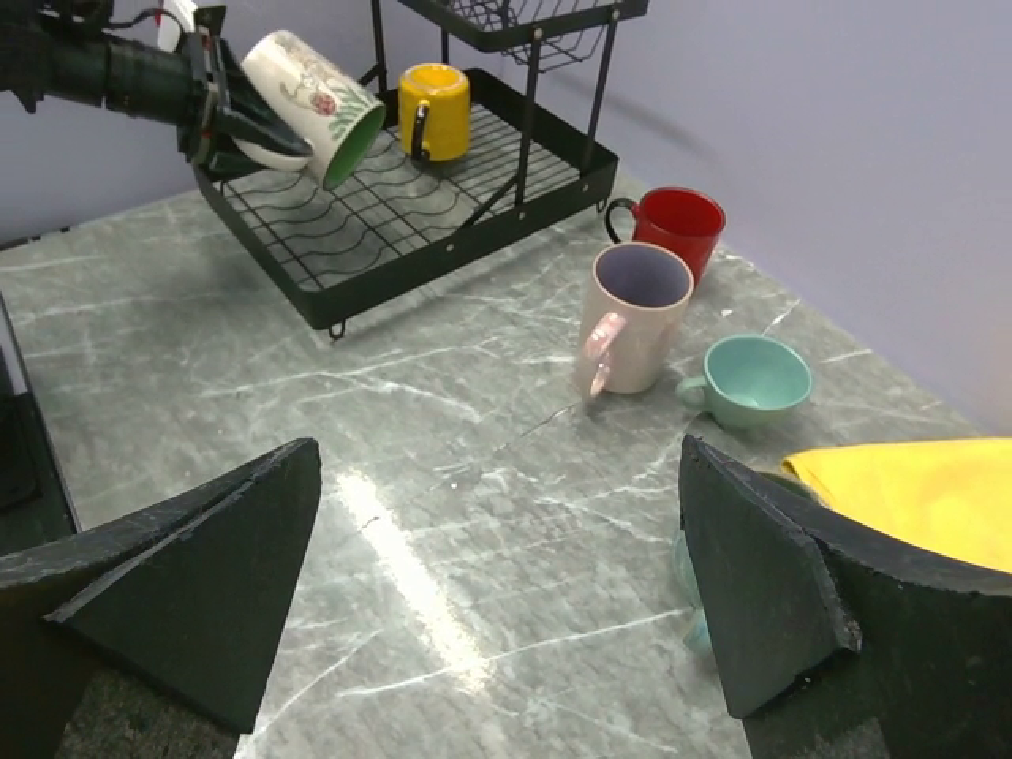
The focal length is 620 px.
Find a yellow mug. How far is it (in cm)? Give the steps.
Position in the image: (434, 119)
Endpoints: (434, 64), (434, 160)
Apparent span = 160 - 64 = 96 px
Real span ≈ 11.0 cm
Distance from the camera = focal length × real span / apparent span = 620 × 11.0 / 96 = 71.0 cm
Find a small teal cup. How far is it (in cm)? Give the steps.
Position in the image: (753, 380)
Endpoints: (717, 421), (782, 344)
Apparent span = √((782 - 717)² + (421 - 344)²) = 101 px
Real span ≈ 9.3 cm
Distance from the camera = focal length × real span / apparent span = 620 × 9.3 / 101 = 57.1 cm
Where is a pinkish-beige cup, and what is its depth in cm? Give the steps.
Position in the image: (641, 283)
Endpoints: (616, 393), (650, 243)
Apparent span = √((650 - 616)² + (393 - 243)²) = 154 px
Real span ≈ 13.8 cm
Distance from the camera = focal length × real span / apparent span = 620 × 13.8 / 154 = 55.6 cm
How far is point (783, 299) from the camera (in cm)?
69.2
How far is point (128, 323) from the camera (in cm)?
60.6
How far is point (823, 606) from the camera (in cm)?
7.6
